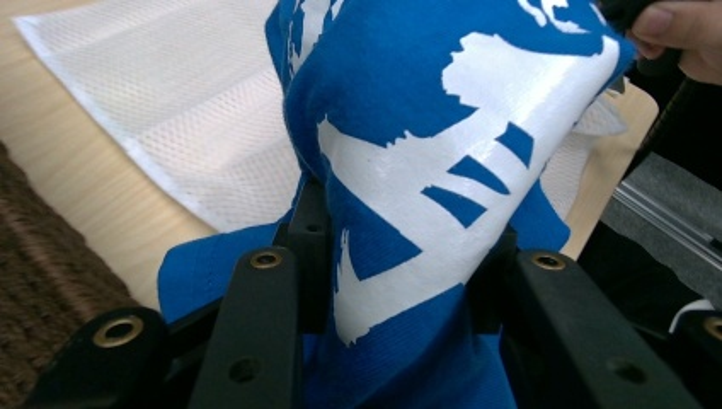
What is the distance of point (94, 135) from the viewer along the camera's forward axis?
29.9 centimetres

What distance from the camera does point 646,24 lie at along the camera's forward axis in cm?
21.4

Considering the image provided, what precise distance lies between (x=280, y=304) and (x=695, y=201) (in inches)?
64.62

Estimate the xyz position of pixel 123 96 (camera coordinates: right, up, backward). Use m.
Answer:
(-0.207, 0.094, -0.321)

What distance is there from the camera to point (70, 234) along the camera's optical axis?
0.827ft

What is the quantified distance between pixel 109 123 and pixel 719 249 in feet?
5.220

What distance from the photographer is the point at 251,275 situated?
2.72 inches

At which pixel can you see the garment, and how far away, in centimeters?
(426, 171), 6.7 centimeters

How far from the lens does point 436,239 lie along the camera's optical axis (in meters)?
0.069

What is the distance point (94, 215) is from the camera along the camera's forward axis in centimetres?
26.6

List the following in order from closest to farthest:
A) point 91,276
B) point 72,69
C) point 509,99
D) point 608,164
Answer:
point 509,99 < point 91,276 < point 72,69 < point 608,164

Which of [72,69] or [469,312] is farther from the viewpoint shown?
[72,69]

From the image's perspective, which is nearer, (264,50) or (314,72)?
(314,72)

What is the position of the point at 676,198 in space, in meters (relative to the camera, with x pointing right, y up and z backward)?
(1.072, 0.018, -1.233)

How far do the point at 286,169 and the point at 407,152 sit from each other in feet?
0.826

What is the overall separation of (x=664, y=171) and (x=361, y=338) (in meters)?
1.639

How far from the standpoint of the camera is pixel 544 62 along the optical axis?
0.062 meters

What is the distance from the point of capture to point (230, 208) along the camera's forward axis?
0.931ft
